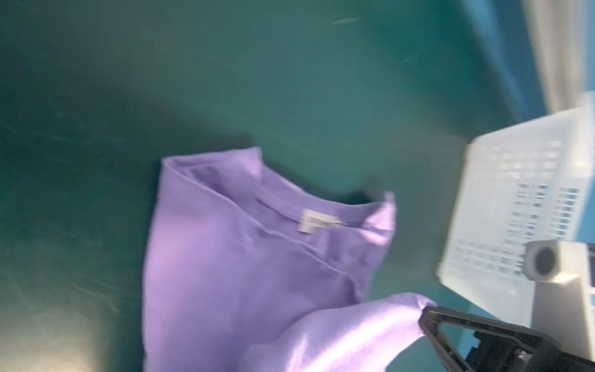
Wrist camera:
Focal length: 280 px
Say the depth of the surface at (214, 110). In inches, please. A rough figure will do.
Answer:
6 inches
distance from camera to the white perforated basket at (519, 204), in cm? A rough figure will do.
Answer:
35 centimeters
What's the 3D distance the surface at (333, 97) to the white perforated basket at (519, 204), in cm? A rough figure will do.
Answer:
27 centimeters
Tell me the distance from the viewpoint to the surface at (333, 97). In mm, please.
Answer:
216 millimeters
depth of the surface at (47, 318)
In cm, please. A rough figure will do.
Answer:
11 centimeters
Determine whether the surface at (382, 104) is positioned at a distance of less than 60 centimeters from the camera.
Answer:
Yes
